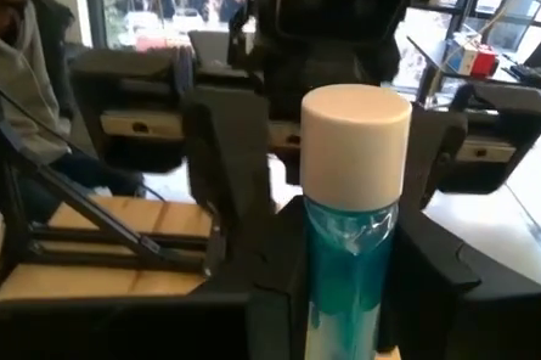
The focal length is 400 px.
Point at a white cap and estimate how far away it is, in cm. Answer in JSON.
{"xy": [355, 122], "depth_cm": 7.2}
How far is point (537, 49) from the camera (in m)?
2.41
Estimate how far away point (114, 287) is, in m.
0.64
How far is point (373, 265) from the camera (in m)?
0.09
